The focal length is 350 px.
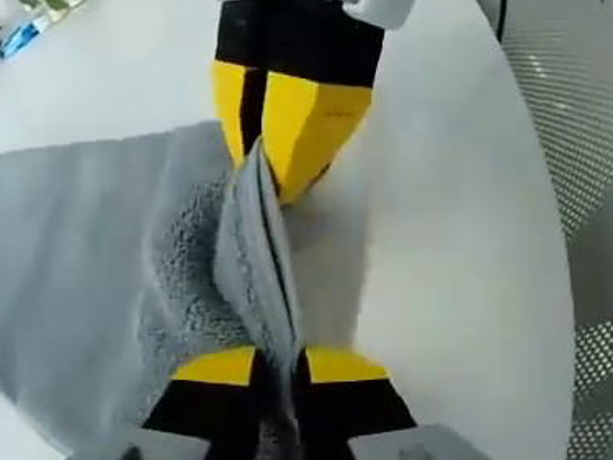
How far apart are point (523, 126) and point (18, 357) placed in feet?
1.050

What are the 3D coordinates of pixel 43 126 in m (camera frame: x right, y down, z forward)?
(-0.274, -0.099, 0.273)

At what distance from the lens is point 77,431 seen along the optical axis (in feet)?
0.400

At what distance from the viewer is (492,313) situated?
0.119 metres

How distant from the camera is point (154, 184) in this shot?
0.585 feet

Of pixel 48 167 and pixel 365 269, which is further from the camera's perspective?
pixel 48 167

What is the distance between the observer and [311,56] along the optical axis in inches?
3.27

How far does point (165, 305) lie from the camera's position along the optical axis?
0.141 meters

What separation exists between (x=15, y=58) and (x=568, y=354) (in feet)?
3.215

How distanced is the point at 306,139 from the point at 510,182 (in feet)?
0.342

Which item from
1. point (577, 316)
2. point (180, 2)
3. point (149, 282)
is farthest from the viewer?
point (180, 2)

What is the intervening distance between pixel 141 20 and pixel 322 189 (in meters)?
0.352

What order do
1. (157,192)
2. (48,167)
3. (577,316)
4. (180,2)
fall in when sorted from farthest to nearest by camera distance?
(180,2), (48,167), (157,192), (577,316)

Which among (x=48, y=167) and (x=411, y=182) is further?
(x=48, y=167)

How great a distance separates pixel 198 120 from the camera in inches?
8.07

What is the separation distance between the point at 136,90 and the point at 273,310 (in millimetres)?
229

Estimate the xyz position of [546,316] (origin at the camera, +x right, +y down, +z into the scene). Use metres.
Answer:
(0.096, 0.038, 0.111)

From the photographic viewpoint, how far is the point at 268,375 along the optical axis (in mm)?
115

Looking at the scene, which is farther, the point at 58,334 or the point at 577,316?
the point at 58,334

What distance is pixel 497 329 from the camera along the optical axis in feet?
0.379

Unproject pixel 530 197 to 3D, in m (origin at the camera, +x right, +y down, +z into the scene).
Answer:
(0.103, -0.012, 0.134)

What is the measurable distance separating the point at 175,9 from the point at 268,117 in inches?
12.96

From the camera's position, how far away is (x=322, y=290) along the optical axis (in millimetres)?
140
